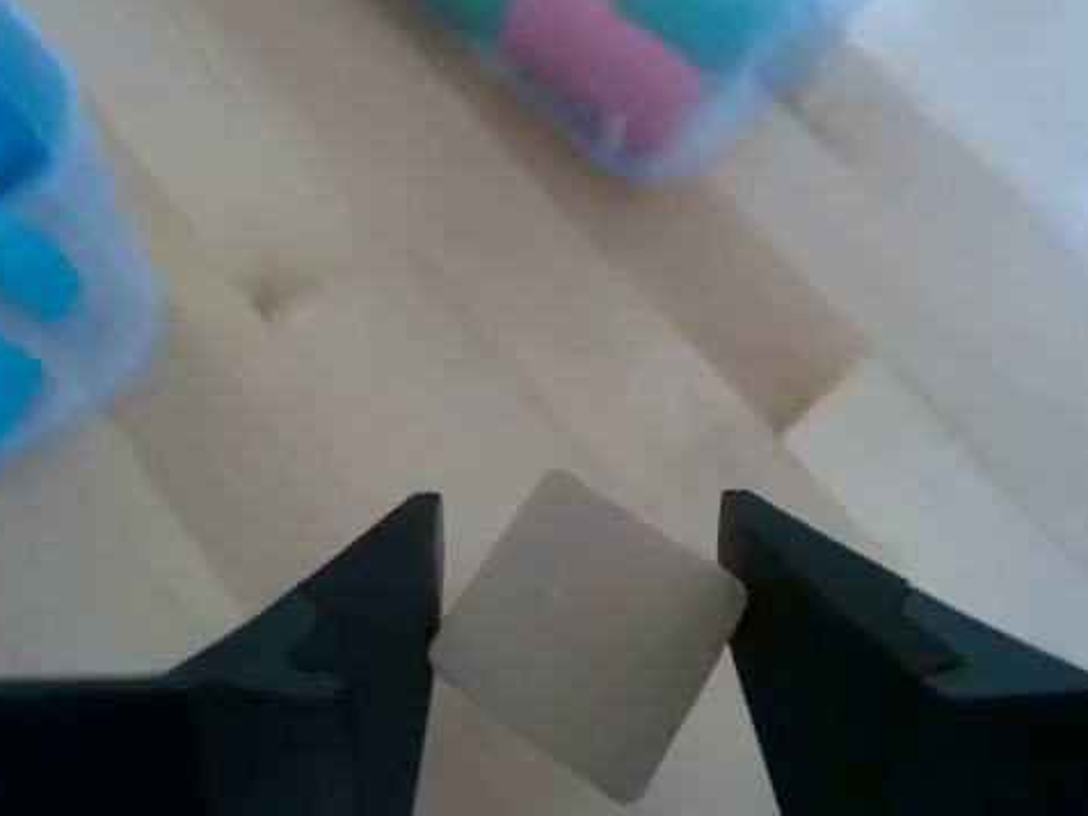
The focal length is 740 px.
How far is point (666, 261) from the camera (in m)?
0.231
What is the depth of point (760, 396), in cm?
21.8
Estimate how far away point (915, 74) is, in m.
0.275
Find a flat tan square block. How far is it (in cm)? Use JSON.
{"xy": [586, 634], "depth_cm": 9.0}
